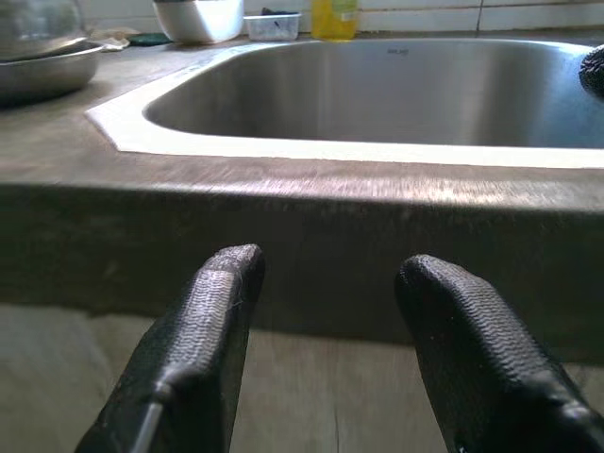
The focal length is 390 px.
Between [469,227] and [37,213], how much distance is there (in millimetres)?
177

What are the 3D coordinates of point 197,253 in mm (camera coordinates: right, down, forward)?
(-45, 11, 162)

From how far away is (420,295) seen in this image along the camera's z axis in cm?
9.2

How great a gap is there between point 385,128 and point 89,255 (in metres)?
0.514

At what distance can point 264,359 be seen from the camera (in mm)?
219

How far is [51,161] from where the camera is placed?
181mm

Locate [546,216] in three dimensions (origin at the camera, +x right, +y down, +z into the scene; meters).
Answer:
(0.079, -0.003, 0.125)

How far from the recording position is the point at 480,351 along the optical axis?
0.065 meters

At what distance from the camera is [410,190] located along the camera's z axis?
5.48 inches

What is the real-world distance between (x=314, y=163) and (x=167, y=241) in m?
0.070

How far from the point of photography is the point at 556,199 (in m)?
0.129

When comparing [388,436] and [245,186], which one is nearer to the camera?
[245,186]

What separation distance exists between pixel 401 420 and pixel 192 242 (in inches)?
6.54

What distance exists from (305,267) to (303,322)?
1.34 inches

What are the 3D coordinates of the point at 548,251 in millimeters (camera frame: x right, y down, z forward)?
(84, 8, 131)

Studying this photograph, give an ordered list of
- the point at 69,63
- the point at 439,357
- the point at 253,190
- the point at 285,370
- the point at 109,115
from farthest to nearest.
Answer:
the point at 69,63, the point at 109,115, the point at 285,370, the point at 253,190, the point at 439,357

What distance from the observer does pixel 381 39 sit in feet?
1.831

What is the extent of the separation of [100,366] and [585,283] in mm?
281

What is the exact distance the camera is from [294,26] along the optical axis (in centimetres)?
55.4

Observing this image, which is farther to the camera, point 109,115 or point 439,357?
point 109,115

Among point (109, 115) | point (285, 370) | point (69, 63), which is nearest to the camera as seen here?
point (285, 370)

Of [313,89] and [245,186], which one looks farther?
[313,89]

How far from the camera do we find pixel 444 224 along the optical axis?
5.22 inches
